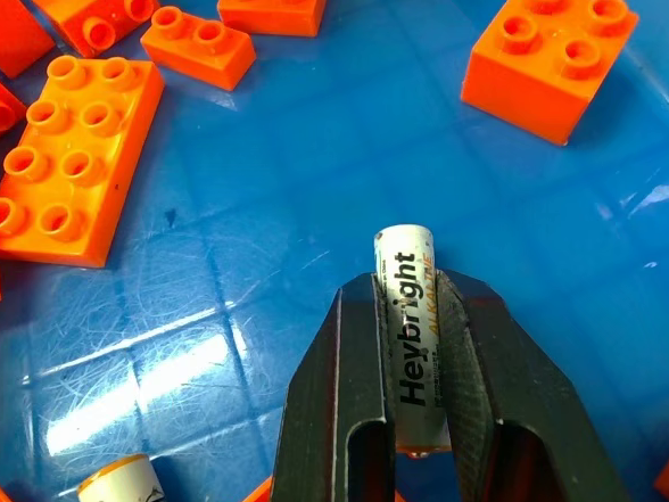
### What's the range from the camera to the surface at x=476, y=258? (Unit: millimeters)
113 mm

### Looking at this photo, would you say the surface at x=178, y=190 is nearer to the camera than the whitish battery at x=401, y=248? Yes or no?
no

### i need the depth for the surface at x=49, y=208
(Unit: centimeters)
11.4 cm

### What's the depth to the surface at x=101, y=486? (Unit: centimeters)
9.0 cm

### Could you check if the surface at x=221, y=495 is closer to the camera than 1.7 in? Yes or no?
no

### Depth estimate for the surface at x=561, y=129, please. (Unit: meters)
0.119 m

